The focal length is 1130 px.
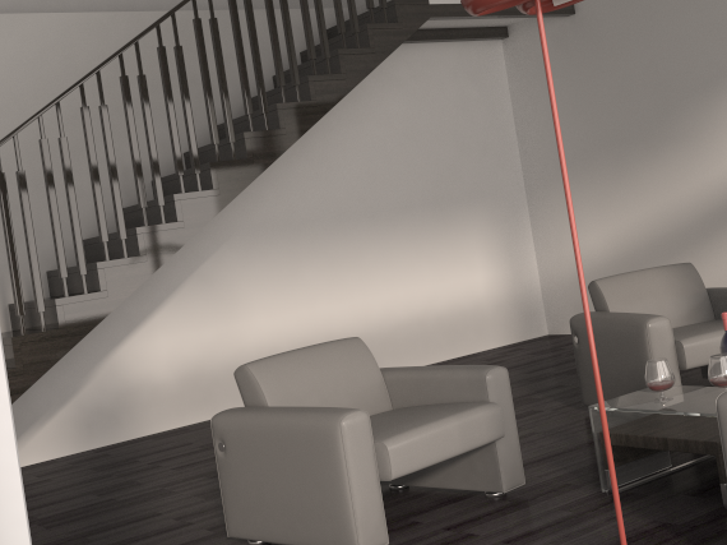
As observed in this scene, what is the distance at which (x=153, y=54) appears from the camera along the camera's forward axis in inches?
326

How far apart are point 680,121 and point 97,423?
476cm

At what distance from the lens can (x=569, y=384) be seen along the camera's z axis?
722cm

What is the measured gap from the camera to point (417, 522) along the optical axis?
457 cm

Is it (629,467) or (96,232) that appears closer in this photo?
(629,467)

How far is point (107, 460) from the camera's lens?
7.36 metres

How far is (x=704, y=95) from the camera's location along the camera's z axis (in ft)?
26.8

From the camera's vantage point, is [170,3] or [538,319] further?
[538,319]

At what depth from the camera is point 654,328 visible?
5.45 metres

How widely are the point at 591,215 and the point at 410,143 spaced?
164cm

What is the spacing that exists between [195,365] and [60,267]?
1.74 meters

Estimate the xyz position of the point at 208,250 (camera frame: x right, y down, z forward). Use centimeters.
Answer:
(-113, -17, 843)

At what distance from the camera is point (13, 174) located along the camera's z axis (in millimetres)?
7714

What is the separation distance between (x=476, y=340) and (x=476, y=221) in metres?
1.02

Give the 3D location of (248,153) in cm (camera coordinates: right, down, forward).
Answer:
(-76, -79, 752)

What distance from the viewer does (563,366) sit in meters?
8.03

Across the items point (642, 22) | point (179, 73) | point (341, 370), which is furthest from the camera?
point (642, 22)

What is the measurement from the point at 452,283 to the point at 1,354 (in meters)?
8.65

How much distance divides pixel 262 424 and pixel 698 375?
10.9ft

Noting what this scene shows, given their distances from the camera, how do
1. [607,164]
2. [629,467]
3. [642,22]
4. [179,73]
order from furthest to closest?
[607,164]
[642,22]
[179,73]
[629,467]

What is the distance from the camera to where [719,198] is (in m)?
8.22

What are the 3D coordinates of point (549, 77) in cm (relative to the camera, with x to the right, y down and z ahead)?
(49, -51, 293)
